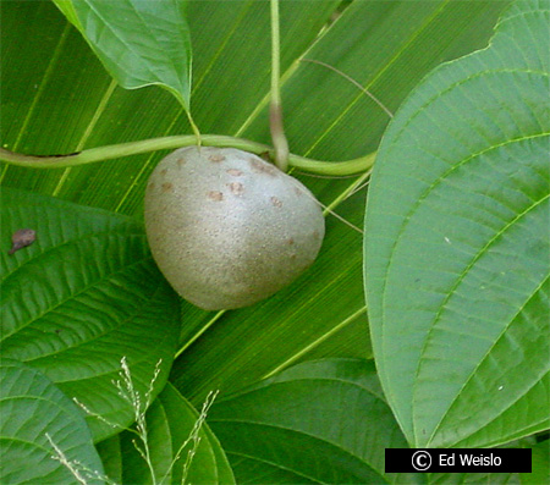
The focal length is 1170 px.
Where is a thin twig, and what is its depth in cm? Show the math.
Location: (352, 82)
Opposite edges: (302, 58), (392, 114)
Size in the image = √((392 - 302)² + (114 - 58)²) = 106 px
Real size ≈ 4.0 cm
Depth = focal length × real size / size in the image = 1170 × 4.0 / 106 = 44.2 cm
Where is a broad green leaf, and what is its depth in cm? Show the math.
Location: (311, 425)
Opposite edges: (213, 430), (396, 423)
Size in the image = √((396 - 213)² + (430 - 423)²) = 183 px
Real size ≈ 6.9 cm
Depth = focal length × real size / size in the image = 1170 × 6.9 / 183 = 44.1 cm
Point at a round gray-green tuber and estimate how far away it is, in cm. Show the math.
Location: (229, 226)
Opposite edges: (146, 194), (314, 258)
Size in the image = √((314 - 146)² + (258 - 194)²) = 180 px
Real size ≈ 5.9 cm
Depth = focal length × real size / size in the image = 1170 × 5.9 / 180 = 38.4 cm
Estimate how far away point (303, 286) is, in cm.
47.0
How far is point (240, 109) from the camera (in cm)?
46.0
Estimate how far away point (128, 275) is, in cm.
43.4
